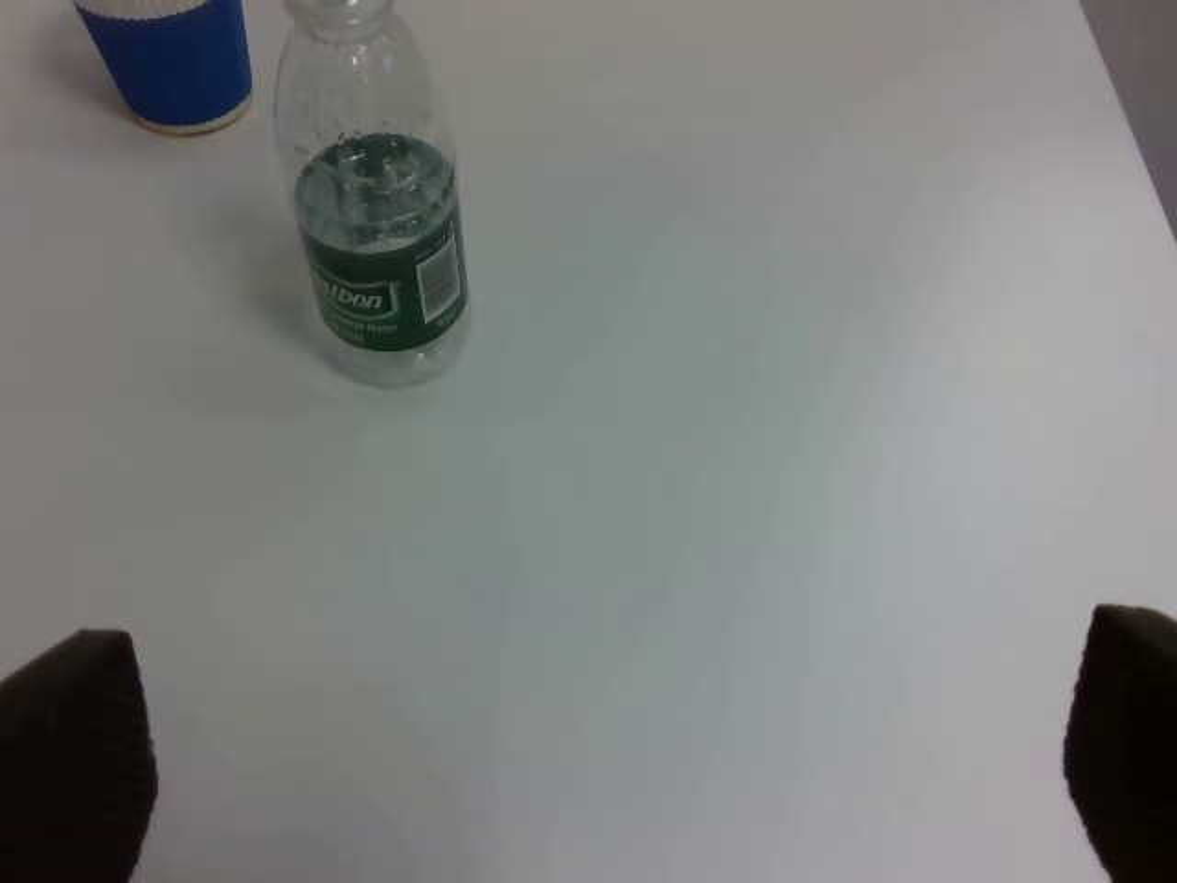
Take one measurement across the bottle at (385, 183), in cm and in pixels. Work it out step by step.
Physical span ≈ 5.7 cm
Opposite edges: (294, 203), (456, 169)
Apparent span = √((456 - 294)² + (203 - 169)²) = 166 px
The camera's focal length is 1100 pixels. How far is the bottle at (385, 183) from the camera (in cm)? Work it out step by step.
Distance = focal length · physical span / apparent span = 1100 · 5.7 / 166 = 37.8 cm
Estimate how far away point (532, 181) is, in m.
0.527
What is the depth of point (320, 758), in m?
0.356
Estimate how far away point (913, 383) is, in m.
0.456
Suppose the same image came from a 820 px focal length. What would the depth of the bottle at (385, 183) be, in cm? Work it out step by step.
Distance = focal length · physical span / apparent span = 820 · 5.7 / 166 = 28.2 cm
